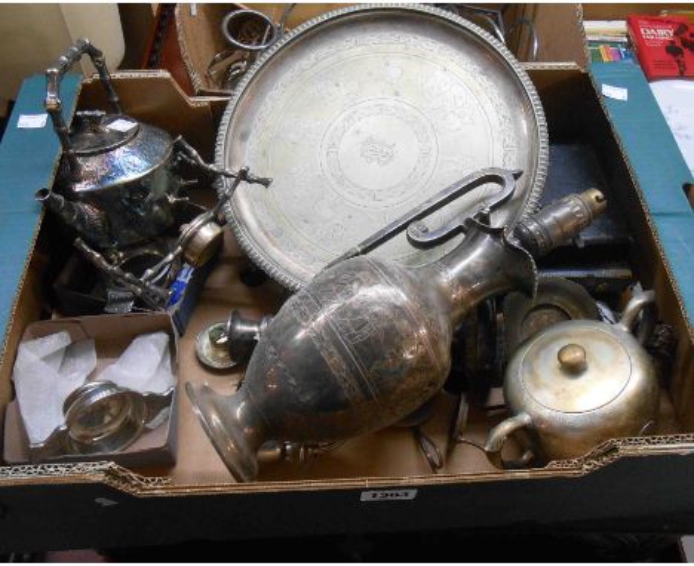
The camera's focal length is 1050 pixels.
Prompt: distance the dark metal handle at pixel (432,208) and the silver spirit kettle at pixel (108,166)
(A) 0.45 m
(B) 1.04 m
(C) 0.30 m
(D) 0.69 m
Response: C

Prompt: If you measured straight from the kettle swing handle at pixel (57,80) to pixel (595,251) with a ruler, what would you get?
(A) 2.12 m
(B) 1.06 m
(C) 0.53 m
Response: C

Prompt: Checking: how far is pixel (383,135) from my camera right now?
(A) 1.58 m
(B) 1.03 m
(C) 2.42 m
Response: B

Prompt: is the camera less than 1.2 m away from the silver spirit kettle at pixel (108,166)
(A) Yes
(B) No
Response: A

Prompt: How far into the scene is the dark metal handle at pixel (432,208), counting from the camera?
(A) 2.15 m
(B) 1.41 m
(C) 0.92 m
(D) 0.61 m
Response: C

